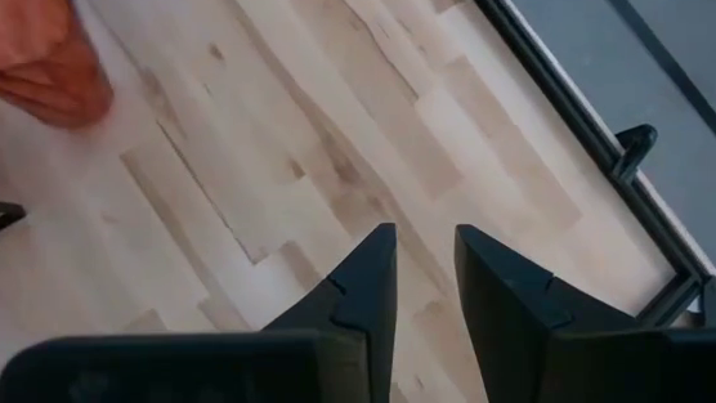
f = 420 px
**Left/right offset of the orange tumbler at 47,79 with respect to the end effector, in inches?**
left by 10 inches

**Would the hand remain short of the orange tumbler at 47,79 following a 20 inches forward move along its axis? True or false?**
false

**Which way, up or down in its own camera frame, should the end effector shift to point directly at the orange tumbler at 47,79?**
up

